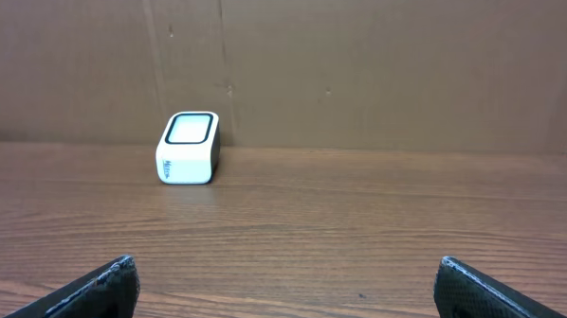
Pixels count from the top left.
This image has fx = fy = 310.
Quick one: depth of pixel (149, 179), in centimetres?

52.6

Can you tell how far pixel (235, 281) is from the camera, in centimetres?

32.3

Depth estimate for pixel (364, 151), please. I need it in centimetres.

61.0

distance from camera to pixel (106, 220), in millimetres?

422

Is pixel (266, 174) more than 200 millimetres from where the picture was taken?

Yep

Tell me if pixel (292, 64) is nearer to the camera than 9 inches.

Nope

